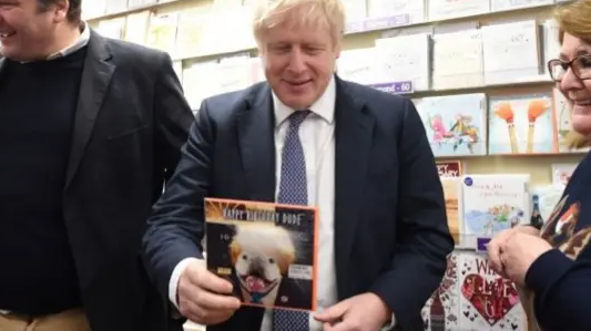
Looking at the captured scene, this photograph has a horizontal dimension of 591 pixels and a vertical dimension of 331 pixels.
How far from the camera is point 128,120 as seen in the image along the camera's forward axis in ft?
5.44

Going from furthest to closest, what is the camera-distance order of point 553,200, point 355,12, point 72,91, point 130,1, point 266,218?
point 130,1, point 355,12, point 553,200, point 72,91, point 266,218

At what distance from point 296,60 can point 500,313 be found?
137cm

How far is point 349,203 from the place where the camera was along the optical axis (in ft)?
4.02

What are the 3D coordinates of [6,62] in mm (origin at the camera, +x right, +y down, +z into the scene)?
(-824, -294, 1699)

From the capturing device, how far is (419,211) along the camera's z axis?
1.28 metres

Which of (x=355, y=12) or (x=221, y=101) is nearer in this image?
(x=221, y=101)

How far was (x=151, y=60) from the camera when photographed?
1.74m

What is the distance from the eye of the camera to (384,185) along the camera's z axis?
1266mm

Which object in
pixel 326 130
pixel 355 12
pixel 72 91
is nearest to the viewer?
pixel 326 130

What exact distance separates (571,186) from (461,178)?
2.95 feet

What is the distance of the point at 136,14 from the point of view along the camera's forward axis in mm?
3197

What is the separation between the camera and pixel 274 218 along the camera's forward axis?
42.4 inches

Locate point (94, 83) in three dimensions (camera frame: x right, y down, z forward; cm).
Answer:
(-55, -23, 165)

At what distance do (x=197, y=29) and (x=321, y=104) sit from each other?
1.78 m

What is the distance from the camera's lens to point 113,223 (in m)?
1.61

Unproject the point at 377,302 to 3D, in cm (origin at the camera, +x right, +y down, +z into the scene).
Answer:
(16, 27, 116)

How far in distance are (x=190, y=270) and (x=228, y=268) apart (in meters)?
0.09

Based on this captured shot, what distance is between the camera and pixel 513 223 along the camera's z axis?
2095mm

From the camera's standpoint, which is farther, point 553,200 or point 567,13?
point 553,200

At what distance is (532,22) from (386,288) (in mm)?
1329

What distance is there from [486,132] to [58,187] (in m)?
1.45

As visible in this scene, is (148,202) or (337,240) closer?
(337,240)
